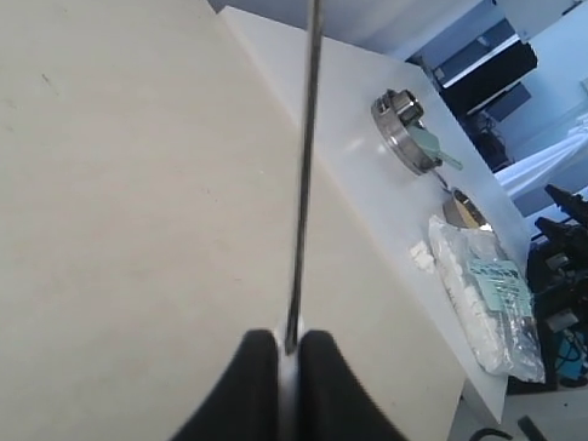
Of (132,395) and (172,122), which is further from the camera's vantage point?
(172,122)

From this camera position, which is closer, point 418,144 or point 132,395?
point 132,395

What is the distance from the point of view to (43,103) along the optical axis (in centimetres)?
48.9

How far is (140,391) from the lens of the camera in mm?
401

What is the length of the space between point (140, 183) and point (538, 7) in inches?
161.49

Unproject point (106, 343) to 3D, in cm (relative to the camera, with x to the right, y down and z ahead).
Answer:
(-12.6, 8.2, 40.1)

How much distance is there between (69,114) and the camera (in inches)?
20.01

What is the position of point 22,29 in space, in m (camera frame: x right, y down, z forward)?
(-0.239, -0.168, 0.524)

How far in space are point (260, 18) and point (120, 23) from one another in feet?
1.37

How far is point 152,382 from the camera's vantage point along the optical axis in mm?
413

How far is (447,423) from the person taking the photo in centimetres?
74.2

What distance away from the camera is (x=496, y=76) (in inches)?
202.39

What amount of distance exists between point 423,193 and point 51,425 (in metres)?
1.03

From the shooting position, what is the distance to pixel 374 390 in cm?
64.3

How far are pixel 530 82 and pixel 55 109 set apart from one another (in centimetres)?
546.0

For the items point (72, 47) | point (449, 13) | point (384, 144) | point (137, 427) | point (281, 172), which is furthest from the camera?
point (449, 13)

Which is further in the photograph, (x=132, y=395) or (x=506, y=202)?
(x=506, y=202)

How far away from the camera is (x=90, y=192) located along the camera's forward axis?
472 millimetres

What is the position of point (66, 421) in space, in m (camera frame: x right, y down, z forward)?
(-0.131, 0.116, 0.347)

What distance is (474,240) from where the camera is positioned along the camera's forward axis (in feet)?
3.65

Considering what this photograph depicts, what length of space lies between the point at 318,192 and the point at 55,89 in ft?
1.34

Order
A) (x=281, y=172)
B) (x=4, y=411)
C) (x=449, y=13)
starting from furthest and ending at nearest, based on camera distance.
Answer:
1. (x=449, y=13)
2. (x=281, y=172)
3. (x=4, y=411)

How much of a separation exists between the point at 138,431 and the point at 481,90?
5281 millimetres
